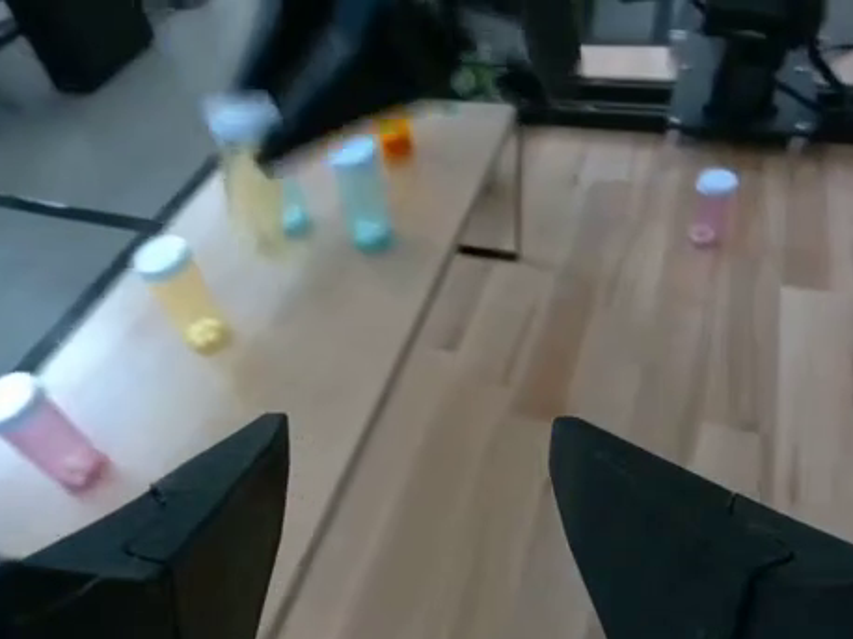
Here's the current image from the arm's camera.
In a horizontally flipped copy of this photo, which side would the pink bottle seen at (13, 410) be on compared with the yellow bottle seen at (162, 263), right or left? right
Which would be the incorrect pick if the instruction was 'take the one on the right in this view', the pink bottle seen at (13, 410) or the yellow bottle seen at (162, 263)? the pink bottle
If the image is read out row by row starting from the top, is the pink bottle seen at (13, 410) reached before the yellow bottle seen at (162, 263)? no
